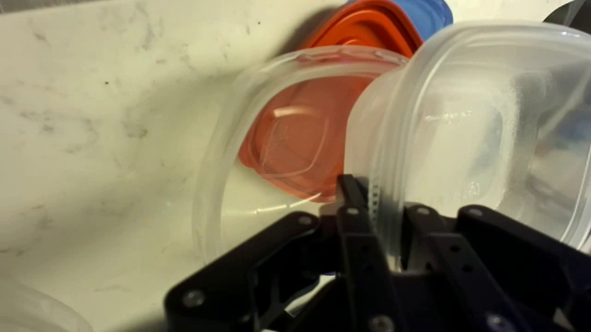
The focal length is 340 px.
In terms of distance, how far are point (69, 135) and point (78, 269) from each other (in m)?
0.098

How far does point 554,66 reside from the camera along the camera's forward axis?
0.578ft

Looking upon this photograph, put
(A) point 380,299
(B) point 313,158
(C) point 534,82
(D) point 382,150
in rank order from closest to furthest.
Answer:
(A) point 380,299 → (D) point 382,150 → (C) point 534,82 → (B) point 313,158

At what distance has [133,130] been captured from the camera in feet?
0.661

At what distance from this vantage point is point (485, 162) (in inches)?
8.61

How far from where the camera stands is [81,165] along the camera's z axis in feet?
0.629

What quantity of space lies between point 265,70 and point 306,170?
0.336 feet

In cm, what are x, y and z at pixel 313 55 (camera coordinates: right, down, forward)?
(1.1, -7.5, 22.9)

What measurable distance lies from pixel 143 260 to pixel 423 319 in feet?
0.764

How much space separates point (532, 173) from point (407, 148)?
0.455 feet

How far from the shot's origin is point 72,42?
16.1 cm

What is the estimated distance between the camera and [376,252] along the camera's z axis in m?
0.097

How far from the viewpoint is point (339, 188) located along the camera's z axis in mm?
160

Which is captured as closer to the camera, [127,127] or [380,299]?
[380,299]

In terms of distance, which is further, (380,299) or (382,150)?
(382,150)

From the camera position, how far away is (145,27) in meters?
0.178

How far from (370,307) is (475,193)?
0.602 feet

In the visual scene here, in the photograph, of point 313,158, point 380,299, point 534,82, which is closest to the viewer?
point 380,299

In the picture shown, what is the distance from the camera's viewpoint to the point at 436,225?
0.394ft

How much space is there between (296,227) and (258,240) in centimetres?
1.5

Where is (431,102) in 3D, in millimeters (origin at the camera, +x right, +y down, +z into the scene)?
(75, -36, 189)

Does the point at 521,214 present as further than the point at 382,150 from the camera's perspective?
Yes

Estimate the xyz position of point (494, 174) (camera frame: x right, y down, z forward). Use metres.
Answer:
(0.130, 0.005, 0.224)
